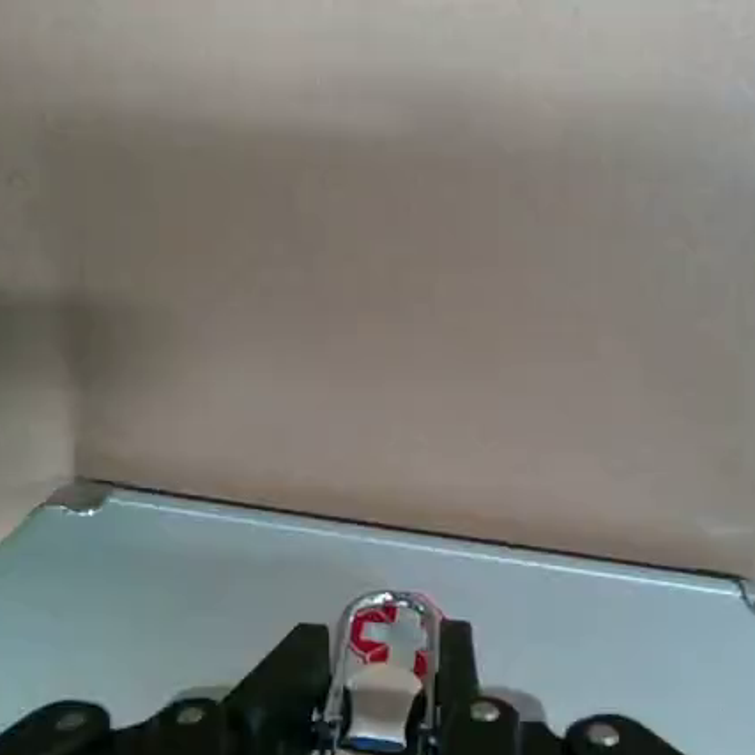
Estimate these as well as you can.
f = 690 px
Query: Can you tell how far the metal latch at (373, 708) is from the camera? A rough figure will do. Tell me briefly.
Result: The distance between the lens and the metal latch at (373, 708) is 14 centimeters.
